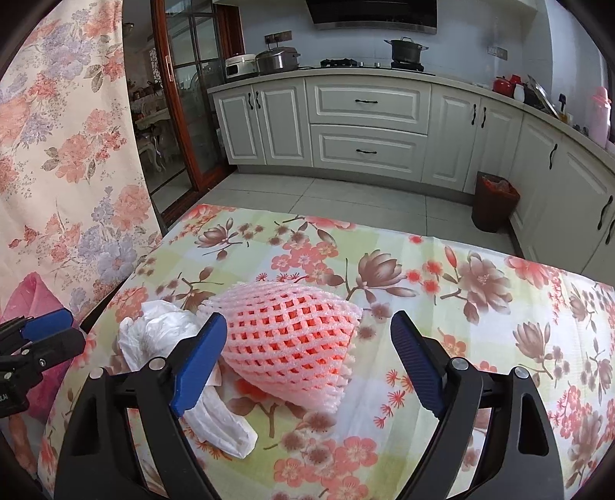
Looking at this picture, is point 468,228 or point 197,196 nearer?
point 468,228

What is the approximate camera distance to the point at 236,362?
0.463 ft

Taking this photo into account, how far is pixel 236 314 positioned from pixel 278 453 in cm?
11.1

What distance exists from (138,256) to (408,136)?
1.424 metres

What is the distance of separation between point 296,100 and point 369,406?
1.573 m

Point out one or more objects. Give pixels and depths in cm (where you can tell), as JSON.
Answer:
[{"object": "table", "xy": [499, 292], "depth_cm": 19.7}, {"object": "pink foam net", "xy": [291, 339]}]

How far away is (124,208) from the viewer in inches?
18.63

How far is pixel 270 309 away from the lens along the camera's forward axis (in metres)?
0.147

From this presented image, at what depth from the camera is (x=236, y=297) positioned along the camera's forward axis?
16.6cm

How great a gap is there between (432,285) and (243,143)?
1.799m

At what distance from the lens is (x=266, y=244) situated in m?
0.285

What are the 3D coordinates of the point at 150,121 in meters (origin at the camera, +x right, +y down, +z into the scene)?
(-1.950, -1.627, 2.076)

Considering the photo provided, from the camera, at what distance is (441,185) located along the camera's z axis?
1.300 metres

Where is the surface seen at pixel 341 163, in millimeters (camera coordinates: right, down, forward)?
(217, -605, 1489)

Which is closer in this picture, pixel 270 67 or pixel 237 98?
pixel 270 67

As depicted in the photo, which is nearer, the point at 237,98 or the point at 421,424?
the point at 421,424

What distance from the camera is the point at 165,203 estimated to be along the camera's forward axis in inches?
69.64

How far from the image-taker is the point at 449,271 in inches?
8.91
